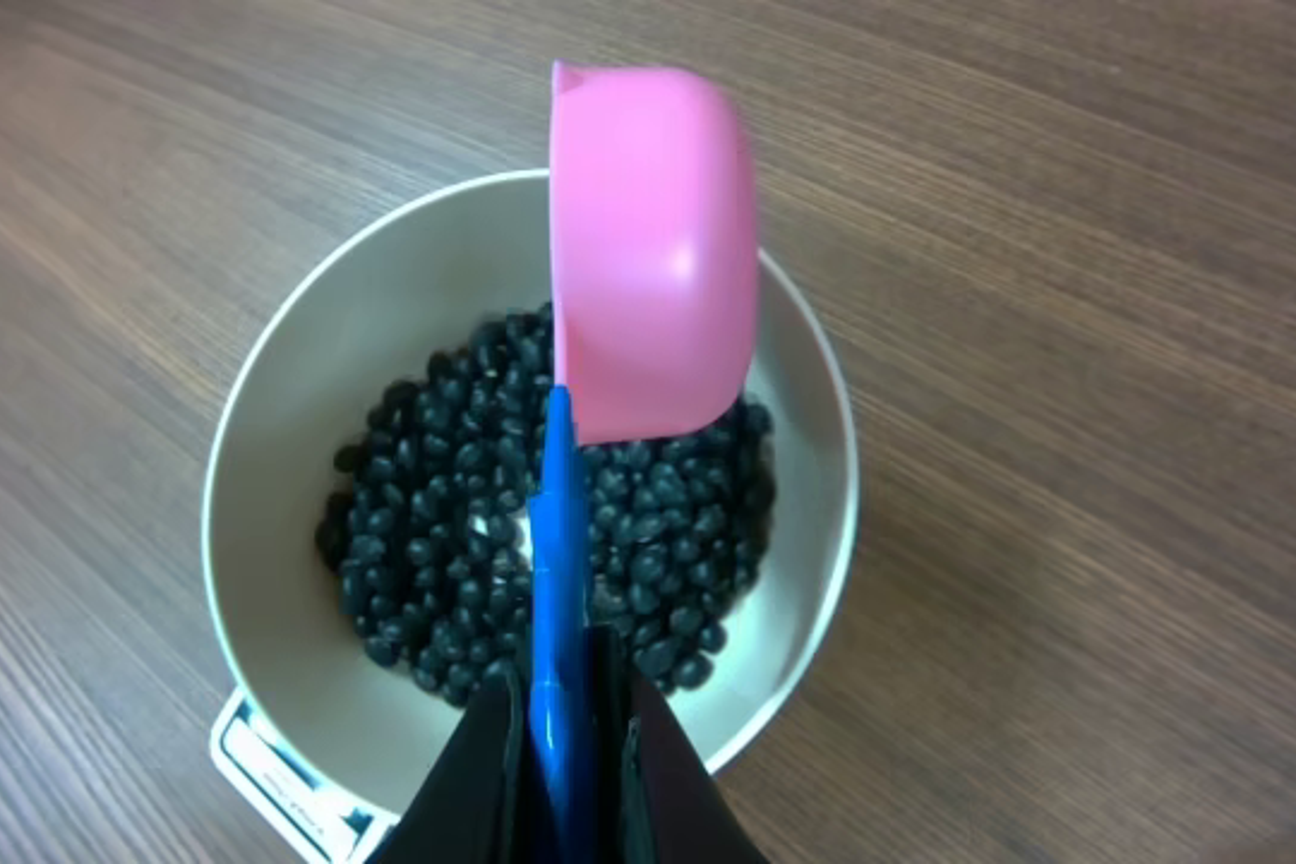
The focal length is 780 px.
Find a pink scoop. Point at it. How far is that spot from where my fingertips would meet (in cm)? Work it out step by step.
Where the fingertips would meet: at (573, 716), depth ≈ 9.5 cm
Pink scoop: at (656, 241), depth ≈ 12.9 cm
Ahead = object depth - fingertip depth = 12.9 - 9.5 = 3.4 cm
Right of the fingertips ≈ 1.4 cm
Down from the fingertips ≈ -6.6 cm
Distance = √(ahead² + right² + down²) = √(3.4² + 1.4² + (-6.6)²) = 7.6 cm
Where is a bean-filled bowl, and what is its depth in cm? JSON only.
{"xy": [368, 572], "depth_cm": 23.1}
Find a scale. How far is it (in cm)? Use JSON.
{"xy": [308, 807], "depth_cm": 26.8}
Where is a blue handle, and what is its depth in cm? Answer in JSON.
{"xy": [560, 505], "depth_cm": 9.6}
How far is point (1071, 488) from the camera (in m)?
0.247
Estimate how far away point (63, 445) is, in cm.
36.6
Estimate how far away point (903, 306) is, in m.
0.278
